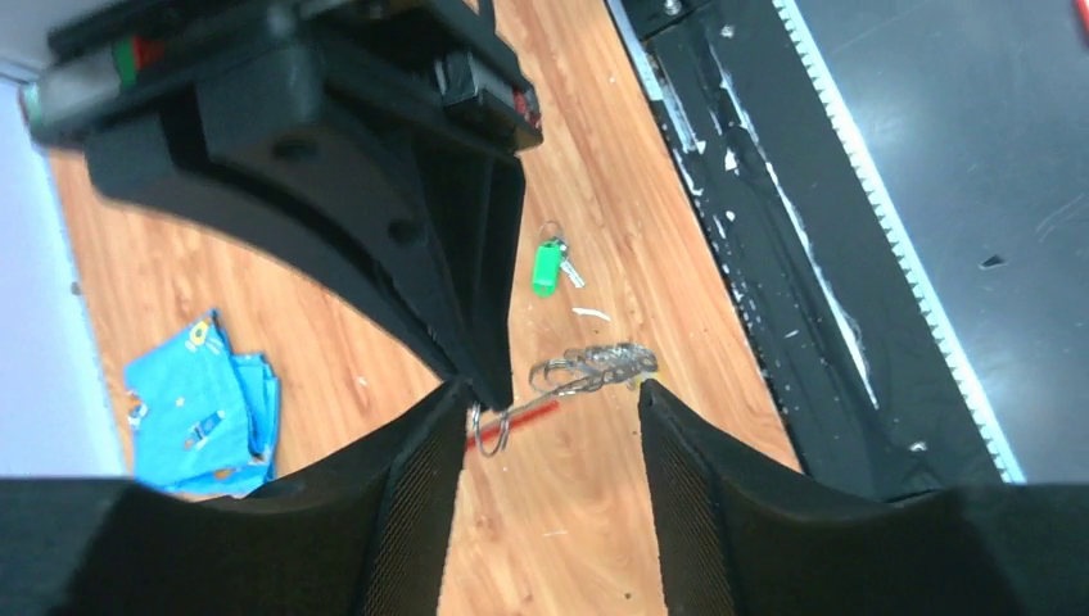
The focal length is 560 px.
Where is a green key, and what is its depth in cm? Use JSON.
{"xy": [550, 253], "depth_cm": 48.8}
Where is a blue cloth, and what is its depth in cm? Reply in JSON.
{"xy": [202, 390], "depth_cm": 59.8}
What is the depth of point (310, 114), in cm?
8.7
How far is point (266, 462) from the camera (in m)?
0.568
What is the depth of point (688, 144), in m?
0.462
